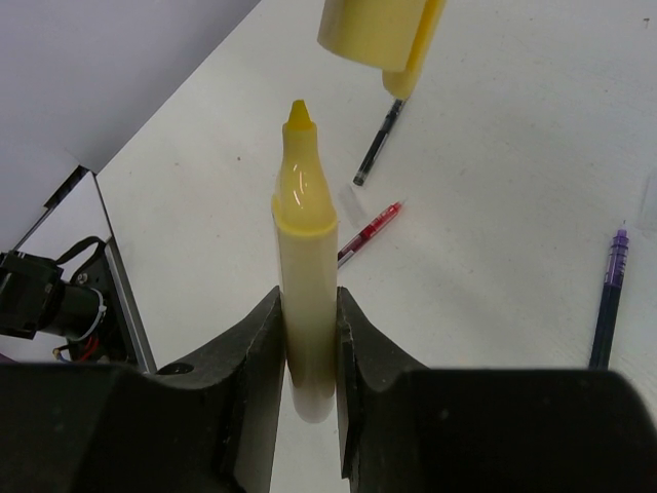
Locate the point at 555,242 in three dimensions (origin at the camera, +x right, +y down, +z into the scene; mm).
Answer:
(160, -7, 282)

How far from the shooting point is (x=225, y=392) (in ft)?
0.206

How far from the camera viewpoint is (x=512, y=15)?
379 mm

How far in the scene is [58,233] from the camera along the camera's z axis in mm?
649

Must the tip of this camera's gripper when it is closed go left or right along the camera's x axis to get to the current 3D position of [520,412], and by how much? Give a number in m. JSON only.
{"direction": "right", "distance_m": 0.022}

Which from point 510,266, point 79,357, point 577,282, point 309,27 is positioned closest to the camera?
point 577,282

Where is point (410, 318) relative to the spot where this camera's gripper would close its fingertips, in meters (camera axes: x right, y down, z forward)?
(0.069, 0.035, 0.162)

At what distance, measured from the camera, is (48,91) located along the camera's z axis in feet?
1.979

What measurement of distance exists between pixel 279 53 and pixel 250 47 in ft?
0.235

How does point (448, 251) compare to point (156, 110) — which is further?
point (156, 110)

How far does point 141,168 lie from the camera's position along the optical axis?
603 millimetres

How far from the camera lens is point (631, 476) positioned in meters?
0.030

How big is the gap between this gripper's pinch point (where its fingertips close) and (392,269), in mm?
195

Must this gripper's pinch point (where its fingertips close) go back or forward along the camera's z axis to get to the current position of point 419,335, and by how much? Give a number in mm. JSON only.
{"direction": "forward", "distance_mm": 154}

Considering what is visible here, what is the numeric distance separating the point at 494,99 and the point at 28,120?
665 mm

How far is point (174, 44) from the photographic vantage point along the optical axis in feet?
2.135

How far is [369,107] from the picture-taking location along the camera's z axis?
42.2 cm

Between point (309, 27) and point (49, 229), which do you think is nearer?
point (309, 27)

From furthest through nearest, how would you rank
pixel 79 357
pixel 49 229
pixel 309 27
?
pixel 49 229
pixel 309 27
pixel 79 357

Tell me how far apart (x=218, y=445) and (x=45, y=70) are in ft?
2.370

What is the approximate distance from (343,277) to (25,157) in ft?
1.979

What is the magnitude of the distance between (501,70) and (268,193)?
0.258 meters

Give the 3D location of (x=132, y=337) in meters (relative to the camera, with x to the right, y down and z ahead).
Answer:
(-0.223, 0.096, 0.454)

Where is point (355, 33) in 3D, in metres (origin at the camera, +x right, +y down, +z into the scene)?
(0.004, -0.035, 0.064)

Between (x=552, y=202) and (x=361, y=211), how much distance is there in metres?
0.156

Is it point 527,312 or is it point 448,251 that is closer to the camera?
point 527,312

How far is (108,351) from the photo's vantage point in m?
0.460
